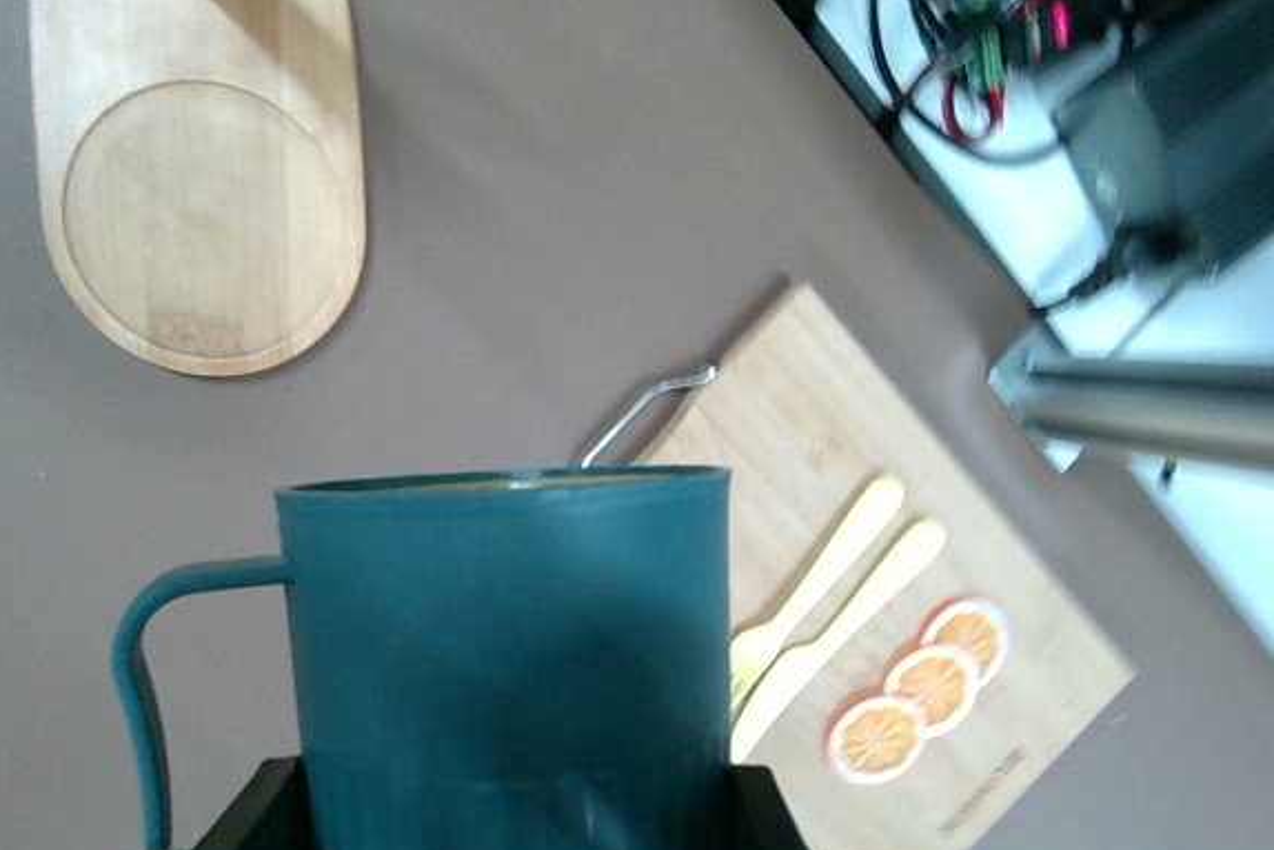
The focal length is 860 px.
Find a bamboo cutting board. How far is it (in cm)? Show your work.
Pixel: (196, 81)
Edge pixels: (38, 166), (360, 166)
Span in the image = 360 − 38 = 322 px
True span ≈ 13.7 cm
Distance = focal length × true span / span in the image = 860 × 13.7 / 322 = 36.6 cm
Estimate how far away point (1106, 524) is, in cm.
52.3
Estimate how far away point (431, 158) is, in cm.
40.8
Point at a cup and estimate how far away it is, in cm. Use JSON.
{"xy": [507, 635], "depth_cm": 11.8}
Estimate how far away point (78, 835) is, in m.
0.430
